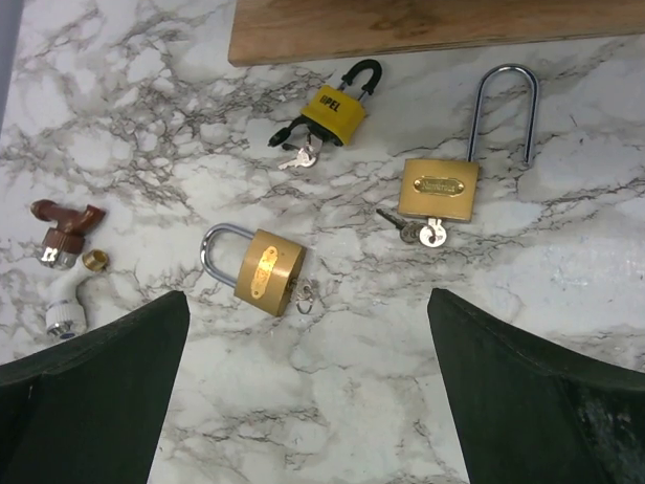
| the wooden board near column 427, row 24 distance to camera | 339 mm. |
| measured distance the wooden board near column 427, row 24 to the spot at column 497, row 122 | 102 mm. |
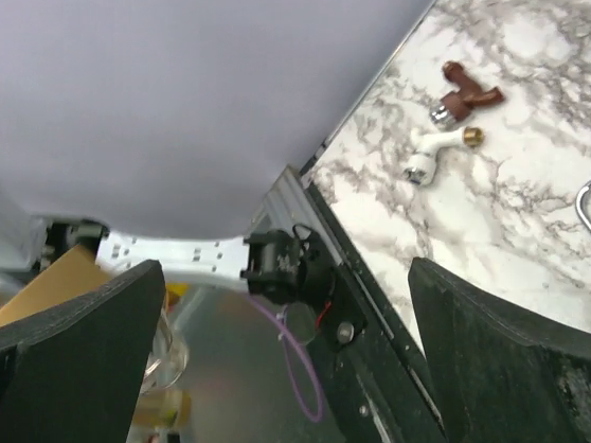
| the brown tap near column 468, row 87 distance to camera | 518 mm. |
| measured distance the spot at column 371, row 300 to the brown tap near column 468, row 87 | 305 mm. |
